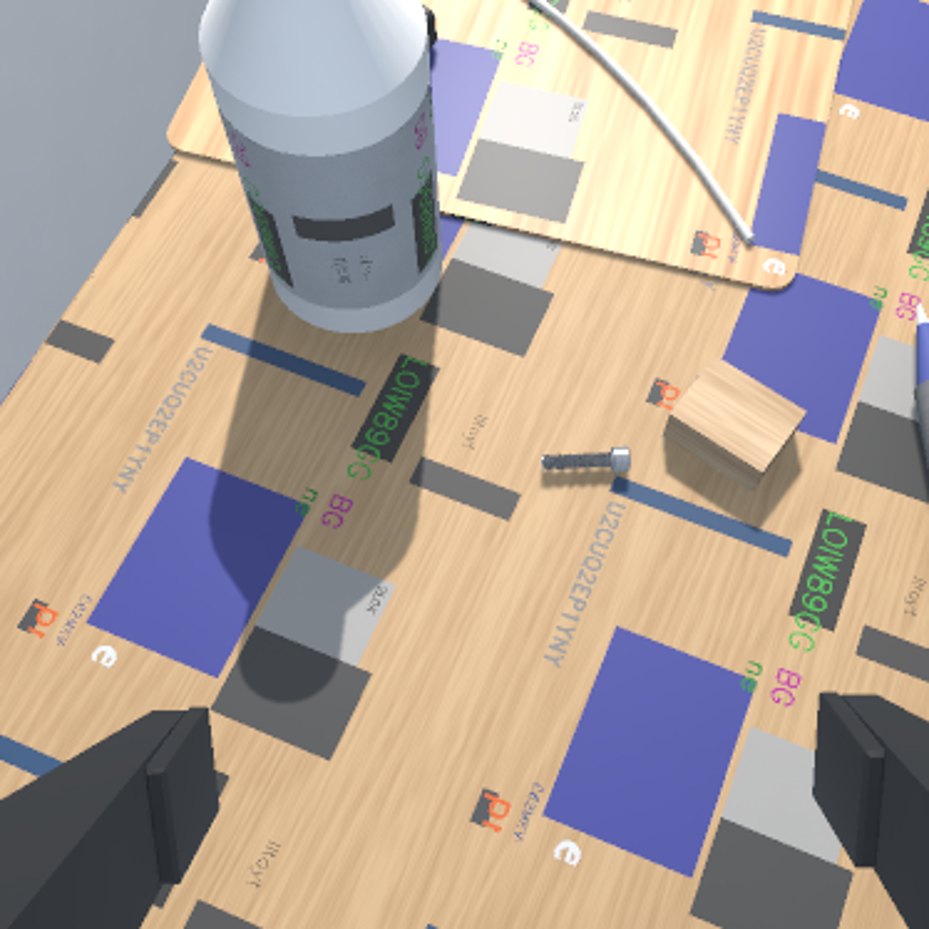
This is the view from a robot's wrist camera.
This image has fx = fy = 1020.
> What side-to-side motion aligns the claw with the bolt?
Right 3.2 cm.
> Is the bottle left or right of the gripper, and by how much?
Left 5.2 cm.
> Where is the block at (734,423) left-right relative to the gripper fingers, and how far?
Right 8.1 cm.
> how far till the fingertips are even with the bottle
Approx. 21.7 cm.
> Distance, please: fingertips to the spot at pixel (264,900).
Approx. 22.7 cm.
> If I'm looking through this camera, how far away is the block at (734,423)?
Approx. 36.3 cm.
> Could you tell me how far to the left or right the spot at pixel (719,21) is from the fingers?
Right 9.5 cm.
> How far is it, along the gripper's heading, from the fingertips to the bolt?
Approx. 25.5 cm.
